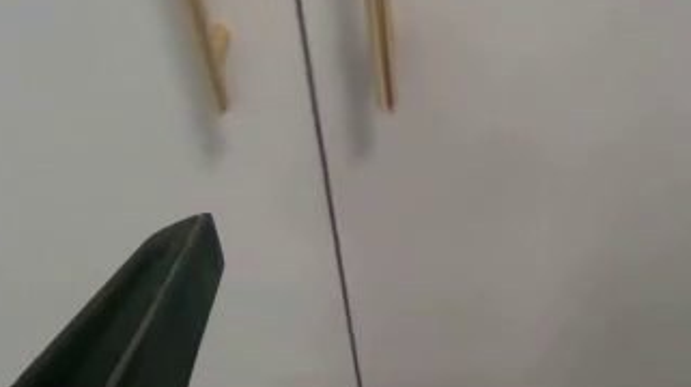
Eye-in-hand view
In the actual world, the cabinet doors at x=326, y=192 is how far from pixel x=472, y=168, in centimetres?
8.2 cm.
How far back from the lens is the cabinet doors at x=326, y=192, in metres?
0.394 m.
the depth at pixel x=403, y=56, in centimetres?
33.9 cm.
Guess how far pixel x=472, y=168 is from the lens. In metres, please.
0.377 m.
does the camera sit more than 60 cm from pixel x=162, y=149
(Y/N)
N.
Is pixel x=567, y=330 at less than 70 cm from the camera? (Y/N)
Y.
